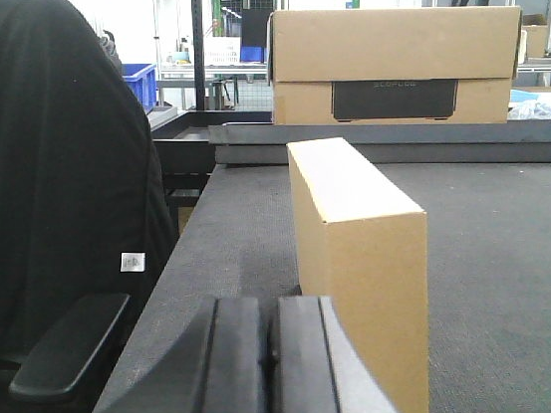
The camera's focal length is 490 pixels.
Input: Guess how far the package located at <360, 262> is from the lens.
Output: About 10.4 inches
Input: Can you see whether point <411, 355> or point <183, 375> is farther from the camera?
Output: Point <411, 355>
